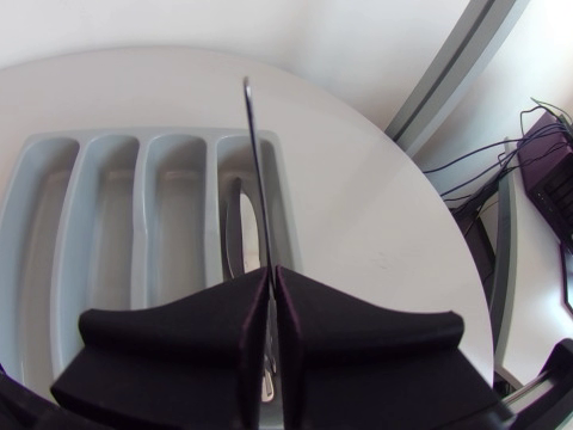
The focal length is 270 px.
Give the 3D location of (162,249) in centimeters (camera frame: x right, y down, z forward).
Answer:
(-11.5, 3.3, 23.4)

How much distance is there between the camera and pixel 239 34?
434 mm

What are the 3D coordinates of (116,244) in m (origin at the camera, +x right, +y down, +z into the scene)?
(-0.161, 0.030, 0.221)

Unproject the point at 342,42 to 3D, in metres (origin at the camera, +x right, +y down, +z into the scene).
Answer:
(0.121, -0.360, 0.480)

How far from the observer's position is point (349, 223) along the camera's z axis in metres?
0.312

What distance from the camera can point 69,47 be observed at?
1.099ft

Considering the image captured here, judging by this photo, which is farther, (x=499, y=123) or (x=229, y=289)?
(x=499, y=123)

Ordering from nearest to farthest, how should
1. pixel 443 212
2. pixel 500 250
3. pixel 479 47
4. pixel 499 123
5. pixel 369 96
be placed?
1. pixel 479 47
2. pixel 443 212
3. pixel 500 250
4. pixel 369 96
5. pixel 499 123

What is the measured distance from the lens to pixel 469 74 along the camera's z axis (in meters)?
0.276

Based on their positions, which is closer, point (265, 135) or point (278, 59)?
point (265, 135)

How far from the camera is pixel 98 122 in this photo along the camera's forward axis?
0.932 ft

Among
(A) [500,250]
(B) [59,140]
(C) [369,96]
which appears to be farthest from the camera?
(C) [369,96]

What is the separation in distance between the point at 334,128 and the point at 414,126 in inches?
5.54

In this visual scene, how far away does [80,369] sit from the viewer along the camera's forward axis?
33mm

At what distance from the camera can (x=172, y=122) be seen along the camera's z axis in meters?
0.317

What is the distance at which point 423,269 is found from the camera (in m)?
0.310

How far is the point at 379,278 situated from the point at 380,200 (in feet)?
0.362

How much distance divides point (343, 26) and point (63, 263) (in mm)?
587

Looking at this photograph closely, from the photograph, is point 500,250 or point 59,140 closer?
point 59,140

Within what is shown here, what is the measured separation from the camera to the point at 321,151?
0.360 m

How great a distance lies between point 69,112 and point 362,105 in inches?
25.67

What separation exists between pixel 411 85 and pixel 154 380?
75.5 cm

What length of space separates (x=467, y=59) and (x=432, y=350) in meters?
0.395
